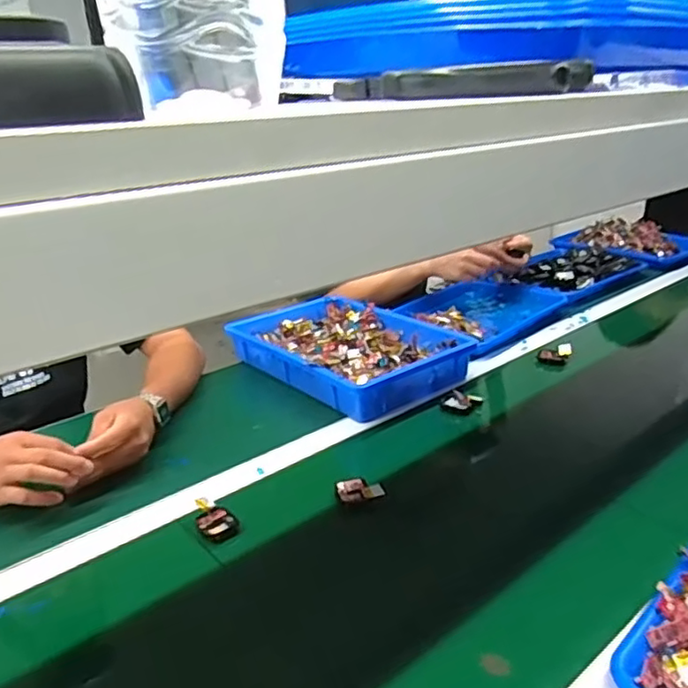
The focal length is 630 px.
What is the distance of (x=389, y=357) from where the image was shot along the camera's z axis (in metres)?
1.018

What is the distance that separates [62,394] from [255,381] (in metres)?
0.329

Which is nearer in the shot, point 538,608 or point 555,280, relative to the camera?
point 538,608

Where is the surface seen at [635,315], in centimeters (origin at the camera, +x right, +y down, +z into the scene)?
(94.4, -9.1, 202.7)

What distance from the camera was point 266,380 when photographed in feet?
3.309

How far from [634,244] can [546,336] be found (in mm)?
548

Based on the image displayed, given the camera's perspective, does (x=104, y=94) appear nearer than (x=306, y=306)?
Yes

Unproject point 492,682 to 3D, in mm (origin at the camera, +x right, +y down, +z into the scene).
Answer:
(116, 264, 486)

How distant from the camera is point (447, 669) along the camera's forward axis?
0.489m

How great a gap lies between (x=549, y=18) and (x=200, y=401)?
0.729m

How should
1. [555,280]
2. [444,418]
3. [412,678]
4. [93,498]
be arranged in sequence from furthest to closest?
[555,280], [444,418], [93,498], [412,678]

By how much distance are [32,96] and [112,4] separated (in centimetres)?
9.4

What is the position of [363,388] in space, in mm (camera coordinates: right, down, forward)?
(26, 59, 838)

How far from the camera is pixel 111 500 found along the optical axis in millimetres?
717

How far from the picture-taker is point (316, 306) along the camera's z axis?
3.829 feet

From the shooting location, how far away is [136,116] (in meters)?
0.177

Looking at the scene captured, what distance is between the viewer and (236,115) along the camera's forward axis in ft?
0.851

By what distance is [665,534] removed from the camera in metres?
0.617

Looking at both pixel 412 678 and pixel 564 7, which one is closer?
pixel 564 7

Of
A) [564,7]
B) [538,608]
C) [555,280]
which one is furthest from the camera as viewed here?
[555,280]

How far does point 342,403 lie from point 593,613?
16.42 inches

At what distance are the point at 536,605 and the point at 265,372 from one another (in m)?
0.581

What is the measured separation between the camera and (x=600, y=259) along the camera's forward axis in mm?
1379
